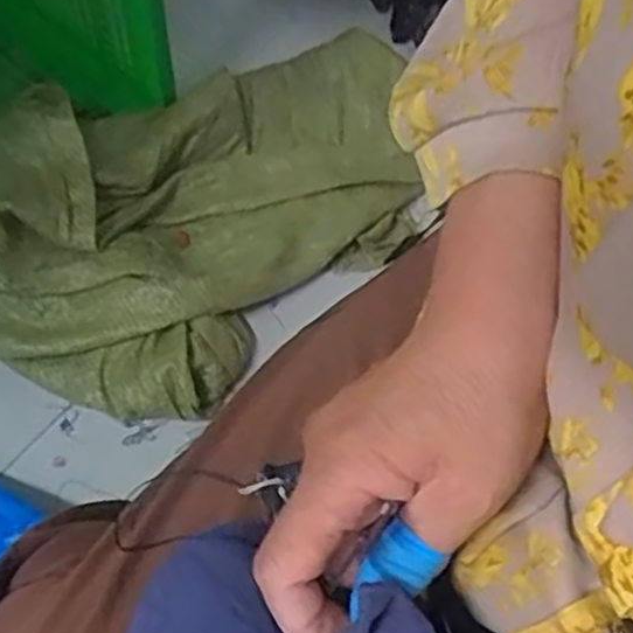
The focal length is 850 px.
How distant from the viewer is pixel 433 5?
1132 millimetres

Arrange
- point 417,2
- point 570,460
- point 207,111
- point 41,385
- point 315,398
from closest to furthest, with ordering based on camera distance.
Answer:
point 570,460 < point 315,398 < point 41,385 < point 207,111 < point 417,2

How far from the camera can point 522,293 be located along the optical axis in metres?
0.279

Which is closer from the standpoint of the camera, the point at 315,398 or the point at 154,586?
the point at 154,586

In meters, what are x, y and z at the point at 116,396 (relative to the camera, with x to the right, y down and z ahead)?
(-0.203, 0.081, 0.858)

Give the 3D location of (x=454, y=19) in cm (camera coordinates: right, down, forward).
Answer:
(6.4, -13.6, 39.8)

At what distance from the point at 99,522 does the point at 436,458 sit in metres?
0.242

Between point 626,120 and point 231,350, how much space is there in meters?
0.685

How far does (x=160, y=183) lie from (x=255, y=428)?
644mm

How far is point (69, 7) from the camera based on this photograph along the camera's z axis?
3.118 ft

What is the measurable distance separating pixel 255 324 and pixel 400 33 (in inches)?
18.31

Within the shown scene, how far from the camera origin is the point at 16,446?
84.7cm

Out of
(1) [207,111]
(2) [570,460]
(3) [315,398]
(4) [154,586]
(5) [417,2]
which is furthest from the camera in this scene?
(5) [417,2]

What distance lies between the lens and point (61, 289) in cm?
89.8

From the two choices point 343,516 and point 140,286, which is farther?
point 140,286

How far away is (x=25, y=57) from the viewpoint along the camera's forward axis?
977 mm

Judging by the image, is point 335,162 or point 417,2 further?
point 417,2

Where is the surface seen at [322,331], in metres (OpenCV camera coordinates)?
(0.003, 0.008, 0.432)

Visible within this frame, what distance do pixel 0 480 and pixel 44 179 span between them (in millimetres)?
312

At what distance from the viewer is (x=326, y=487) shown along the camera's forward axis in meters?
0.265

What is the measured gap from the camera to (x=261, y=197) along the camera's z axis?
97.1 centimetres

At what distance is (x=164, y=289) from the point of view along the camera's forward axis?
0.876 m

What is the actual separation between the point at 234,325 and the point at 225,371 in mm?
52
